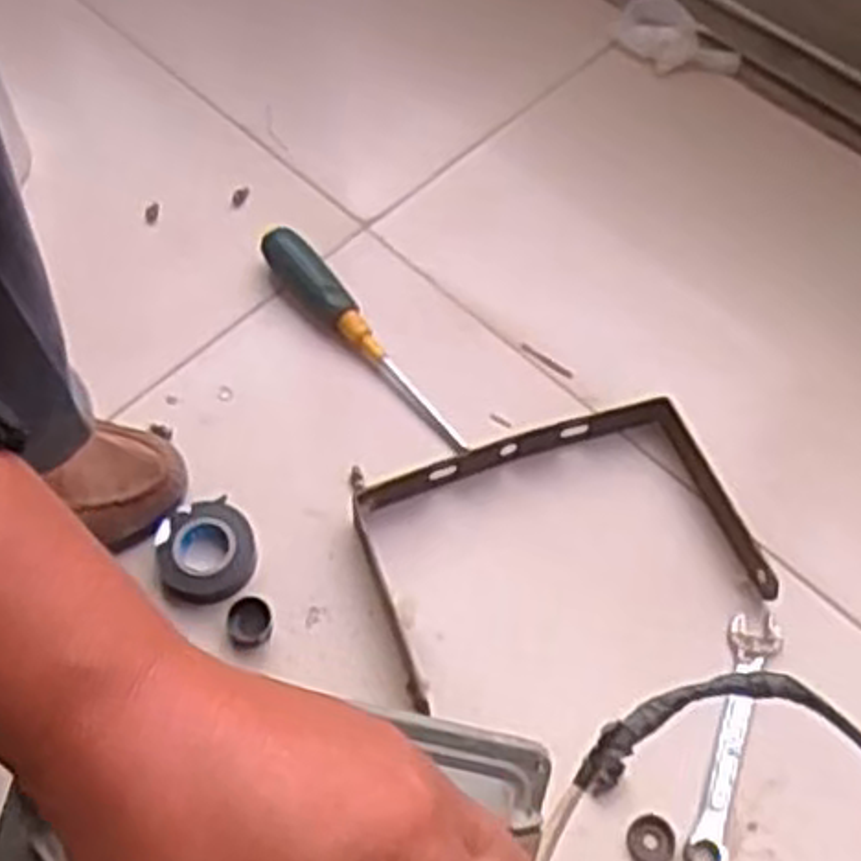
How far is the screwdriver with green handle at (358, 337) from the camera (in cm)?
81.6
